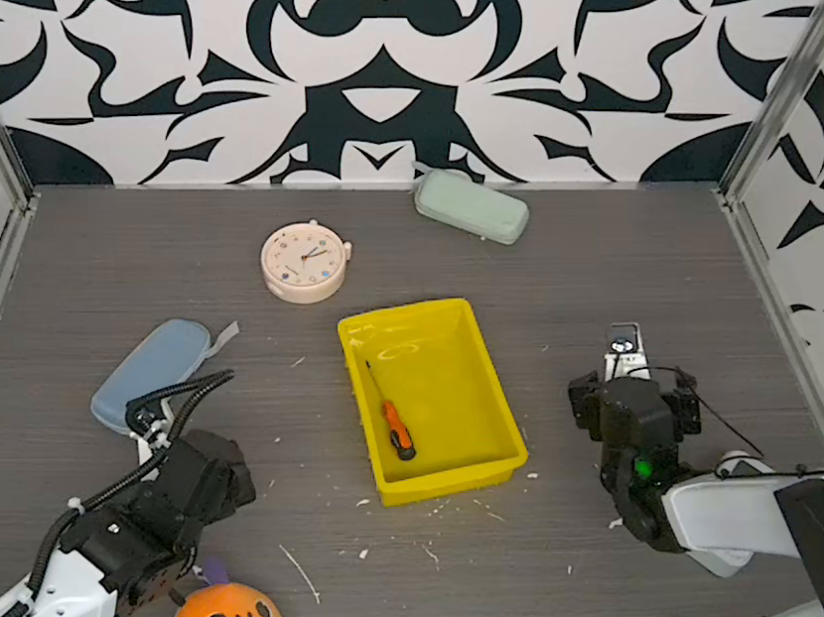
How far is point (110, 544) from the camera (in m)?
0.61
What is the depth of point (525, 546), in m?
0.88
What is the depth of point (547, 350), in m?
1.05
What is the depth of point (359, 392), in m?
0.92
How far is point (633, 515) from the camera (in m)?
0.70
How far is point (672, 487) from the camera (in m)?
0.69
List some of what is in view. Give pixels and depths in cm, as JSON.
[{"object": "orange black screwdriver", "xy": [404, 444], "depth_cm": 92.4}, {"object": "green glasses case", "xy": [503, 217], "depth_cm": 116.4}, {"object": "yellow plastic bin", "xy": [434, 363], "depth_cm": 100.4}]
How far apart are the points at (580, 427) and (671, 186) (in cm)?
54.5
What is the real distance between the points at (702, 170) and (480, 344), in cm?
59.7
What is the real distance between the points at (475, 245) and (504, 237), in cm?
4.7
